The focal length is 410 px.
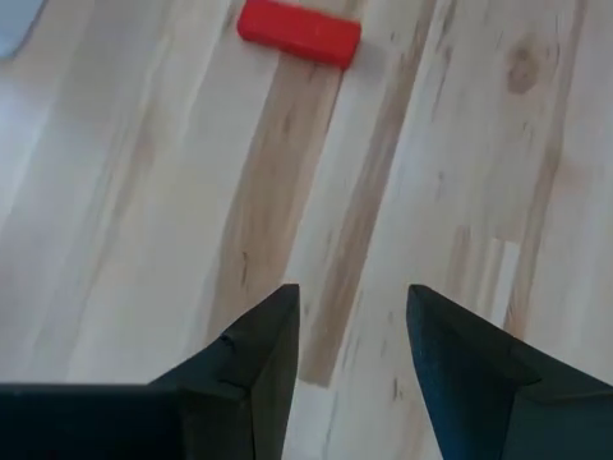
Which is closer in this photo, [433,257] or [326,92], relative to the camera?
[433,257]

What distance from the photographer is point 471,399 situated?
0.07 m

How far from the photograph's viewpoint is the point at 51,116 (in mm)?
275

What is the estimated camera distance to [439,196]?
9.82 inches

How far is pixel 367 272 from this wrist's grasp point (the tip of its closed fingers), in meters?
0.14

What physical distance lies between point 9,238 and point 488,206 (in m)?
0.30

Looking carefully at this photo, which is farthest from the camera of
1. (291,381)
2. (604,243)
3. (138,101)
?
(138,101)

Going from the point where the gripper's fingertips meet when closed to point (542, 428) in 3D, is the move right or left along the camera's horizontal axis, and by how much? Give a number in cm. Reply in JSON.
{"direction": "right", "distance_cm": 1.7}

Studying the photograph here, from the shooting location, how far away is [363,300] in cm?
24.3

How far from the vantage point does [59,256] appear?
0.26m

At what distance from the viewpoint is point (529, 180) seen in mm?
247

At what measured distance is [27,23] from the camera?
278 millimetres

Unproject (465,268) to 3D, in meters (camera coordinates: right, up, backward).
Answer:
(0.095, -0.023, -0.242)

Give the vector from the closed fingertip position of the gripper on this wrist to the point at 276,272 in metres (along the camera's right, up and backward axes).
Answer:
(-0.032, -0.006, -0.141)

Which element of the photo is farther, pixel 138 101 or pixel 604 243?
pixel 138 101

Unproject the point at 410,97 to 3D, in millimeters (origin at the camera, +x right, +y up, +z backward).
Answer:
(66, 84, -260)

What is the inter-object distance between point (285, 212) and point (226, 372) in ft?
0.64

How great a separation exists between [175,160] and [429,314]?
0.711ft

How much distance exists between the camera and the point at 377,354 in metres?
0.24

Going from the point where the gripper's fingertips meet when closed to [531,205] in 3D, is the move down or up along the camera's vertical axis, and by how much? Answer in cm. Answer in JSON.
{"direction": "up", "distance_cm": 3.5}

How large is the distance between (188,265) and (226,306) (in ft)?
0.11

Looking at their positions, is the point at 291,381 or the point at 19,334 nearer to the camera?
the point at 291,381

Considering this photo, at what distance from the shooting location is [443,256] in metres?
0.24

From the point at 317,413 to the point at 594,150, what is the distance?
0.758ft

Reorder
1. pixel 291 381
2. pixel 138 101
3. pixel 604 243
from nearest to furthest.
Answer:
pixel 291 381 < pixel 604 243 < pixel 138 101

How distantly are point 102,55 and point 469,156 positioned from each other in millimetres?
248

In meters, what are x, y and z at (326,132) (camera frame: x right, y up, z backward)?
(0.013, 0.061, -0.261)
